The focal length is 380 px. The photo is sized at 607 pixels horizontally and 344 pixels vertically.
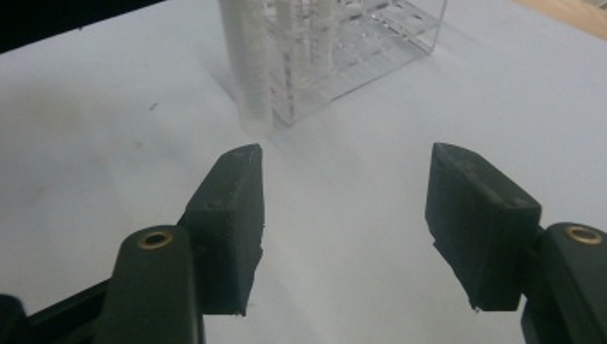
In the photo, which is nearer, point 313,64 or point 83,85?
point 313,64

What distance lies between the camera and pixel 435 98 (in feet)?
0.965

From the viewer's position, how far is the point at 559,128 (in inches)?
10.63

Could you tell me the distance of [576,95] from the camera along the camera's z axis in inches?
11.46

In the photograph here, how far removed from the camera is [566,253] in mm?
62

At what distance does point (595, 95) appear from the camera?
0.290 m

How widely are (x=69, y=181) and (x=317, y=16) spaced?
198 mm

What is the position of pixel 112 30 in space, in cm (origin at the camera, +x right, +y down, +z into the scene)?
(-18.4, -13.7, 36.9)

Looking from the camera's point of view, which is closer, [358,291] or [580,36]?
[358,291]

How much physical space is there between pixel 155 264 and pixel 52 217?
21.6 centimetres

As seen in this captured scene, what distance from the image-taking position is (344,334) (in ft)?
0.616

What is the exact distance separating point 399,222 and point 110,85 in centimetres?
25.9

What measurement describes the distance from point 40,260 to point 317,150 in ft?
0.593

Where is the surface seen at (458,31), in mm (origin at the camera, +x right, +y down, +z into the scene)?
(149, -135, 353)

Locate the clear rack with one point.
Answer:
(334,36)

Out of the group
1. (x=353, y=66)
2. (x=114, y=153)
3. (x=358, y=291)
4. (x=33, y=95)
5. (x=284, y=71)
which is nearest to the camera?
(x=358, y=291)

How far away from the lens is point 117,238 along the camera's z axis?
8.95 inches

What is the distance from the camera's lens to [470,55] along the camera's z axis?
32.8 centimetres
